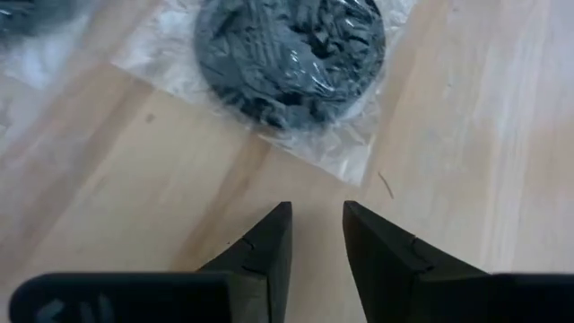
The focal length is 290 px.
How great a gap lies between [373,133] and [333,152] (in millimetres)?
24

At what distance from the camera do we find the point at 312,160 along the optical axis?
0.12m

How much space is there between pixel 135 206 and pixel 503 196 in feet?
0.58

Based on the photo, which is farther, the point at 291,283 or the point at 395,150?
the point at 395,150

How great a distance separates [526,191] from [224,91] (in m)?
0.17

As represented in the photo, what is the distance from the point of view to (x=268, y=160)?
0.11 metres

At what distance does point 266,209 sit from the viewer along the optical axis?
109mm

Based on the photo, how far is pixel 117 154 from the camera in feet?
0.32

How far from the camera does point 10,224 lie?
0.08 m

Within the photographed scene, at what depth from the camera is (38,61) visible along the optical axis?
94 millimetres

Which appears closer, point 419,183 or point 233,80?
point 233,80

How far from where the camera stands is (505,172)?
0.16 m

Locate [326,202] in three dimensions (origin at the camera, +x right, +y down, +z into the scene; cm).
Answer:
(1.6, 1.6, 11.9)

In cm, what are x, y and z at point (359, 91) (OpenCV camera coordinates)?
(3.3, -3.4, 13.5)

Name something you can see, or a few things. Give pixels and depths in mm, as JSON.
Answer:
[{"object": "wrapped puff", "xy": [291, 45], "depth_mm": 124}]

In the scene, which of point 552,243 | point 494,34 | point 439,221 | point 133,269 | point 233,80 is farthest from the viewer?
point 494,34

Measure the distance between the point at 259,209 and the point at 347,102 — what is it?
6.3 centimetres

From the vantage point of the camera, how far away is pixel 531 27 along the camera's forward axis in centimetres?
20.6
